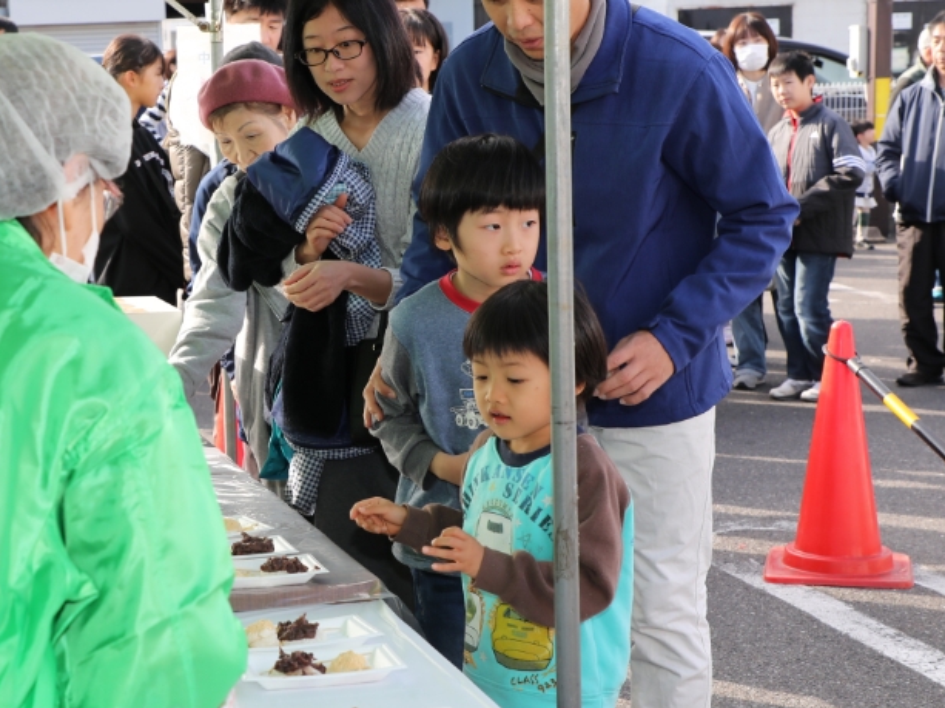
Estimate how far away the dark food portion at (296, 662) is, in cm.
233.8
